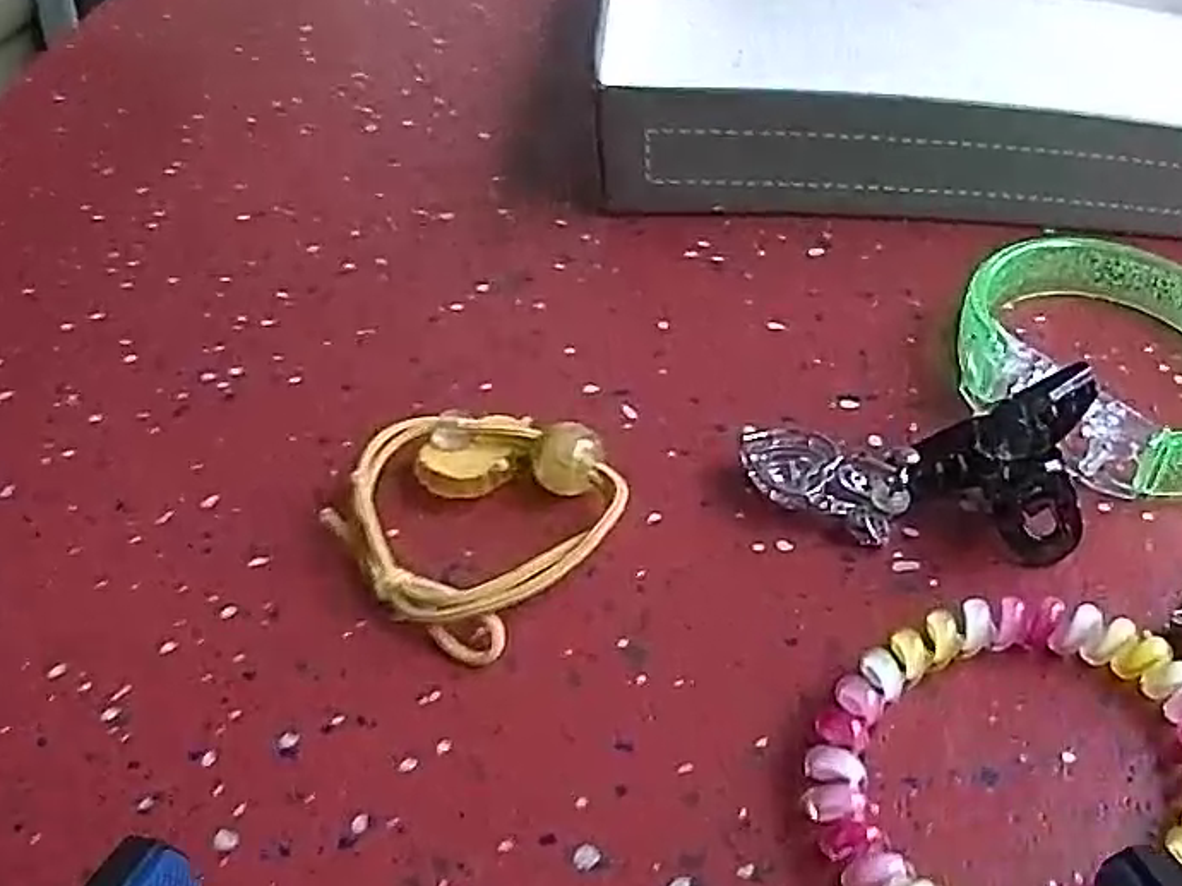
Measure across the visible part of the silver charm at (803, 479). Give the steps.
True span ~ 3.2 cm
Opposite edges: (742, 465), (910, 505)
Apparent span = sqrt((910 - 742)**2 + (505 - 465)**2) = 173 px
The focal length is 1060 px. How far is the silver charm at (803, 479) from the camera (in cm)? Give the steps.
Depth = focal length * true span / apparent span = 1060 * 3.2 / 173 = 19.6 cm
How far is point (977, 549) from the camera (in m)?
0.188
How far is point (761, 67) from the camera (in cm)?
32.4
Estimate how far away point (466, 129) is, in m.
0.309
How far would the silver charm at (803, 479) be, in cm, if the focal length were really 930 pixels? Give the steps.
Depth = focal length * true span / apparent span = 930 * 3.2 / 173 = 17.2 cm
